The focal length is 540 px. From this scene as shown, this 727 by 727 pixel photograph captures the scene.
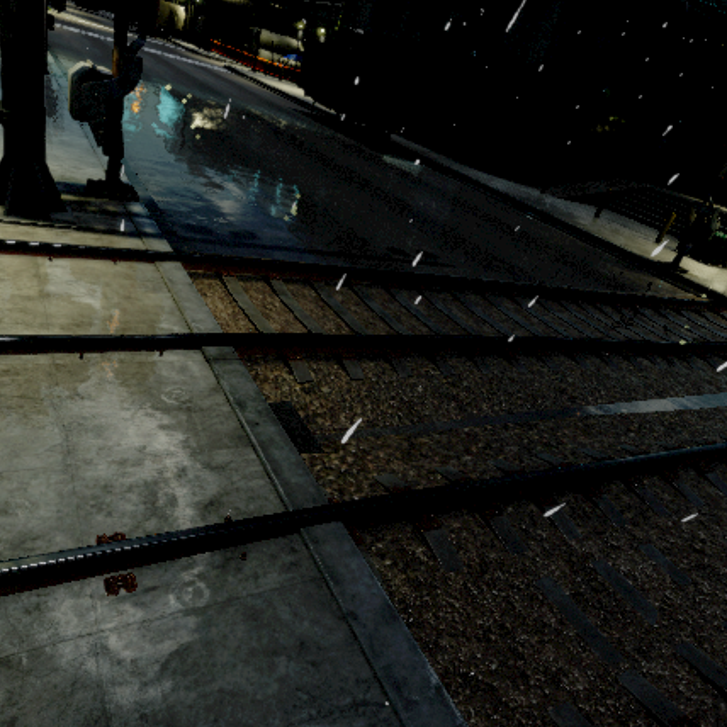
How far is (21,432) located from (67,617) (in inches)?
59.5

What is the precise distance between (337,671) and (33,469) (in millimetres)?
2214

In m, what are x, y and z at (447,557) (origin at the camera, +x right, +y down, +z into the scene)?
(0.59, 1.38, 3.80)

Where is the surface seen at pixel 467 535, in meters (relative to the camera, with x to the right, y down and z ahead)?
(0.78, 1.31, 4.09)

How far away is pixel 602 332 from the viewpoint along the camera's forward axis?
997cm

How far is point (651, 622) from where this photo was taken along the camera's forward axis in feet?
12.8

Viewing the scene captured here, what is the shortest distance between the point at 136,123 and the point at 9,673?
53.5 feet

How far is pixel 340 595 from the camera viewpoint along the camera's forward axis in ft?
10.2

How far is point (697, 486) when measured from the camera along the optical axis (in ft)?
19.3

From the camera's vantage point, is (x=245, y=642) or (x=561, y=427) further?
(x=561, y=427)

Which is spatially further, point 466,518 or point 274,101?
point 274,101

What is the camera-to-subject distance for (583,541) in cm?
448

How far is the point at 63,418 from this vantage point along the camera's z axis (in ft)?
12.3

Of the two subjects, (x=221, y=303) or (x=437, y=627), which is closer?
(x=437, y=627)

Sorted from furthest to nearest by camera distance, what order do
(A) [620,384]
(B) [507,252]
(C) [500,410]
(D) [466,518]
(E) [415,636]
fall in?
(B) [507,252] > (A) [620,384] > (C) [500,410] > (D) [466,518] > (E) [415,636]

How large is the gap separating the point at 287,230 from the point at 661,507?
7744 mm

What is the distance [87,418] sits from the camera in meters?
3.83

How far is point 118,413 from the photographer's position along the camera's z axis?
3.98m

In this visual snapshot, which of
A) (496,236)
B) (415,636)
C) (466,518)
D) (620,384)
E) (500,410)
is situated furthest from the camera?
(496,236)

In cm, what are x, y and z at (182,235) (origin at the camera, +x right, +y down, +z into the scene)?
(-286, -200, 853)

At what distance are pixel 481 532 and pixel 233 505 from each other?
1.92 m

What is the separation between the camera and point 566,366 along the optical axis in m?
7.94

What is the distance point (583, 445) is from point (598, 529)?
1471 millimetres
